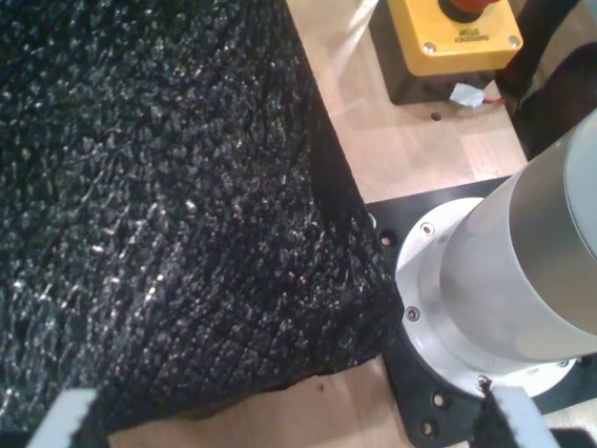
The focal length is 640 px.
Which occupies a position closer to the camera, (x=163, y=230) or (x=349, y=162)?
(x=163, y=230)

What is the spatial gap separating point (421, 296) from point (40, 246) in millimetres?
209

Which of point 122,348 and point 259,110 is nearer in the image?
point 122,348

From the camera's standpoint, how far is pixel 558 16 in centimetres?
119.0

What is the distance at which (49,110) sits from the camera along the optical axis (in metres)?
0.28

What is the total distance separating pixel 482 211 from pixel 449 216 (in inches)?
2.68

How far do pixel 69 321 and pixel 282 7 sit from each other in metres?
0.20

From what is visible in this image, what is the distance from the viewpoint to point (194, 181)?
11.04 inches

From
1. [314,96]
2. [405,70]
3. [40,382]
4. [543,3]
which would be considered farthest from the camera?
[543,3]

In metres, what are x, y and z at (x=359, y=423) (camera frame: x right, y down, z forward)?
(0.034, 0.110, 0.353)

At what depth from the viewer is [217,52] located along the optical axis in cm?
31.6

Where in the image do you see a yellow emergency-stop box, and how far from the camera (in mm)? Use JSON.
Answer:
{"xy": [452, 24], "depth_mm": 391}

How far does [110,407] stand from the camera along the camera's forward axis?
24.0 cm

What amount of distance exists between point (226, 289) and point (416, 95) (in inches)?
8.76

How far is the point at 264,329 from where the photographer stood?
26.2 cm

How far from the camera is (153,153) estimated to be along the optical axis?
0.28 meters

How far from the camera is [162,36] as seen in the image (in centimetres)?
31.4

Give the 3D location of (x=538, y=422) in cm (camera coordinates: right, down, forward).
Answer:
(4.2, 3.4, 11.1)
